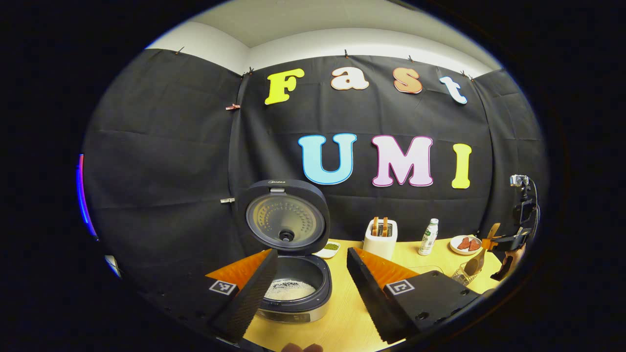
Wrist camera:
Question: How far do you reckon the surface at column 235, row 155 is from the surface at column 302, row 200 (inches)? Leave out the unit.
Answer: 34.3

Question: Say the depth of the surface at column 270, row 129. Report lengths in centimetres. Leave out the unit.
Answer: 95.6

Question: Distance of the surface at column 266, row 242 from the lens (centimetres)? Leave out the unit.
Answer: 40.7

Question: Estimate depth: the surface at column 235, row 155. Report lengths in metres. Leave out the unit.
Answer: 0.999

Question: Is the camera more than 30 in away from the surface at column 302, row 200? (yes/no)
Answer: no

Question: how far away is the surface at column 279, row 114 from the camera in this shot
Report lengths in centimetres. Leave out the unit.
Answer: 93.6

